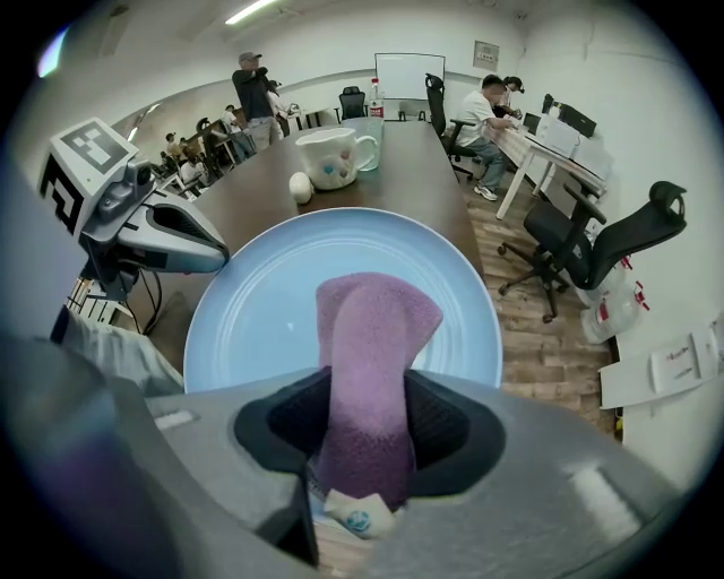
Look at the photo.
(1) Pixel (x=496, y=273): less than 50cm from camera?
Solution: no
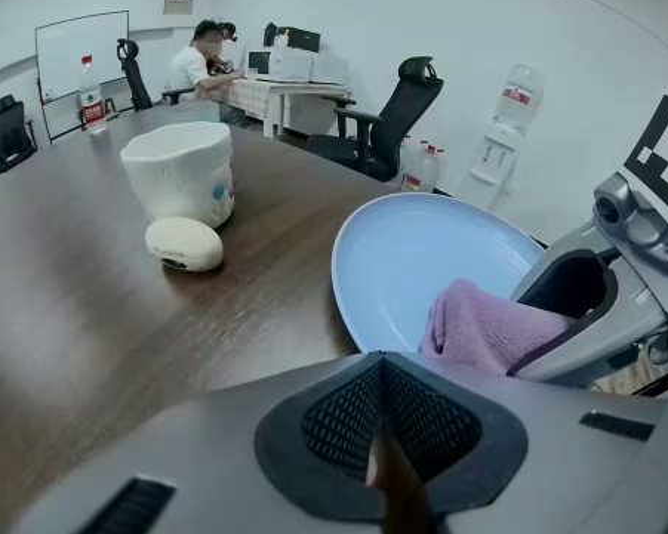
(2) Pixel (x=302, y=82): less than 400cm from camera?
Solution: yes
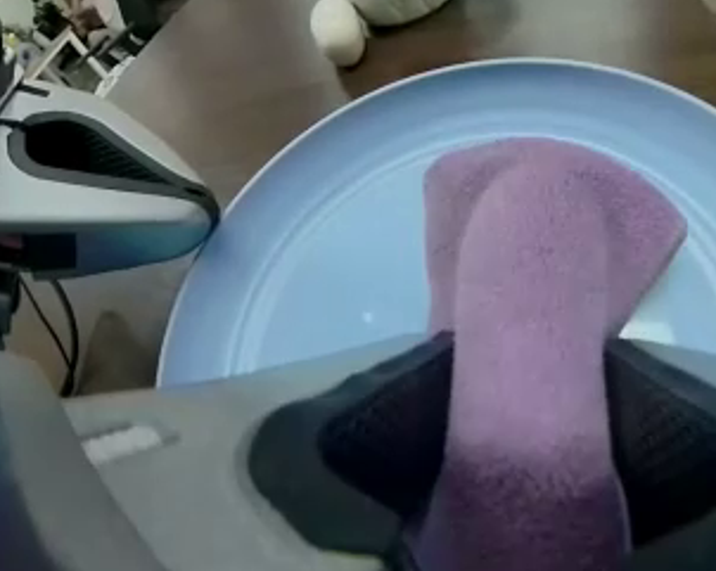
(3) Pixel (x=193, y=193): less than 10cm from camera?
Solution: no
